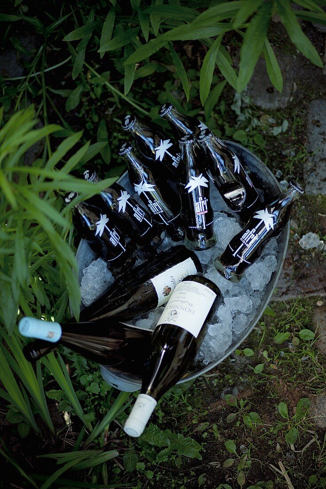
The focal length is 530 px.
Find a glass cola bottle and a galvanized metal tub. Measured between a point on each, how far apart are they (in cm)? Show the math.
Glass cola bottle: pixel (195, 199), depth ~ 86.8 cm
Galvanized metal tub: pixel (283, 240), depth ~ 86.5 cm
Difference across the image ~ 15.8 cm
Depth difference = 86.8 - 86.5 = 0.3 cm
Distance = sqrt(difference across the image**2 + depth difference**2) = sqrt(15.8**2 + 0.3**2) = 15.8 cm
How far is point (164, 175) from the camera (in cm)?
90.9
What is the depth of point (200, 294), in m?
0.772
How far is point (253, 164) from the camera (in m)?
0.899
